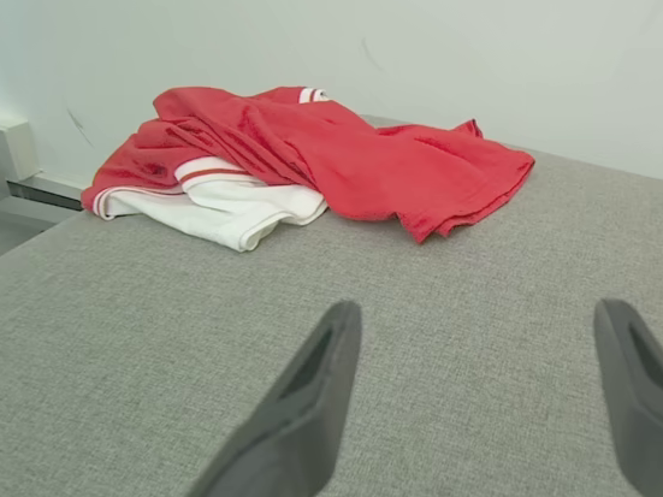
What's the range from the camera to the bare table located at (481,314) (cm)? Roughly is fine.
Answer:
about 30 cm
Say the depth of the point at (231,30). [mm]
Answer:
about 809 mm
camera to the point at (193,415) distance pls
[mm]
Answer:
about 263 mm
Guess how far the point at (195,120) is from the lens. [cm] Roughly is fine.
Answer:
about 42 cm
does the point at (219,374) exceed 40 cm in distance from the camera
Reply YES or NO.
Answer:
NO
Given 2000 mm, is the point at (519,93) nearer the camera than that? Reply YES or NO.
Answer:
YES
